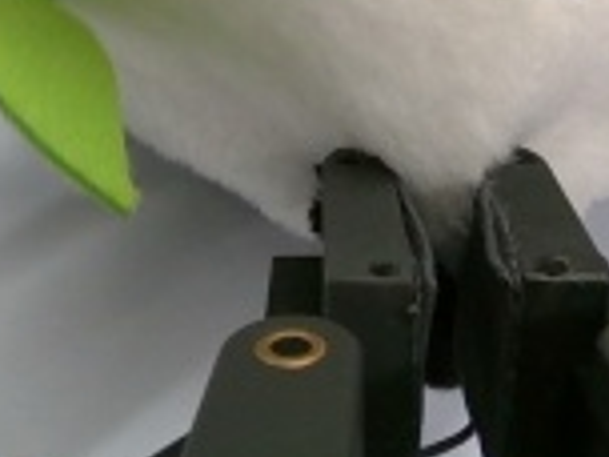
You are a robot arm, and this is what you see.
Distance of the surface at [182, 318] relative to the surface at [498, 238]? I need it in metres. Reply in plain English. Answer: 0.071m or so.
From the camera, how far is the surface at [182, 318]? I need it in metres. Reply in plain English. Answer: Approximately 0.143m.
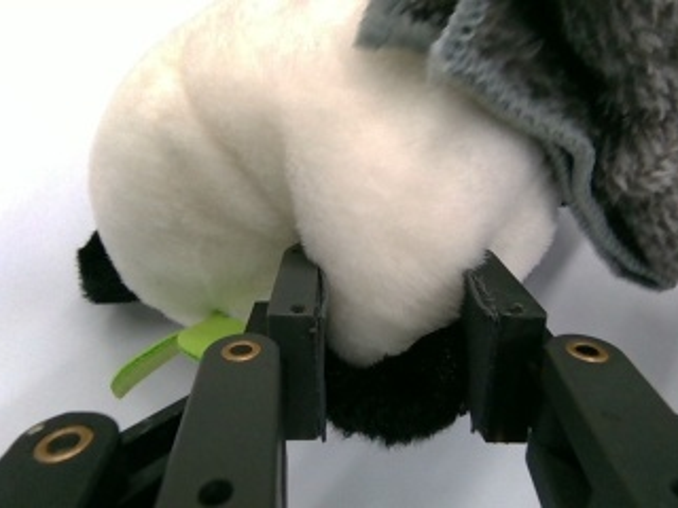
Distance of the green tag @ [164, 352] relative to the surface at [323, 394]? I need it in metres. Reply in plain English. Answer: 0.092m or so.
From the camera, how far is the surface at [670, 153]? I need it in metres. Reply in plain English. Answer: Approximately 0.100m.
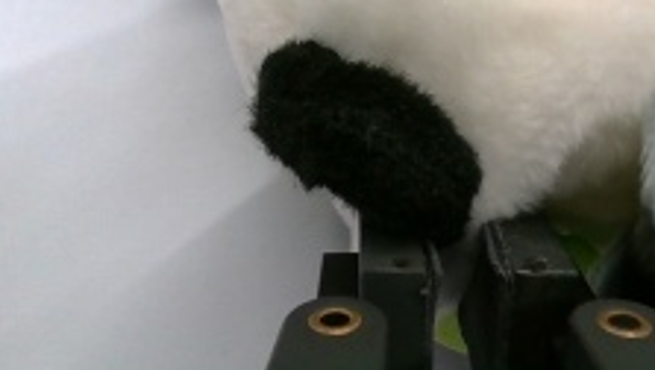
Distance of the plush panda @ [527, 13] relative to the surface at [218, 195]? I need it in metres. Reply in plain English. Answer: 0.120m or so.
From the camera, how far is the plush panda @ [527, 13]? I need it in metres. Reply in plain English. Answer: Approximately 0.105m.
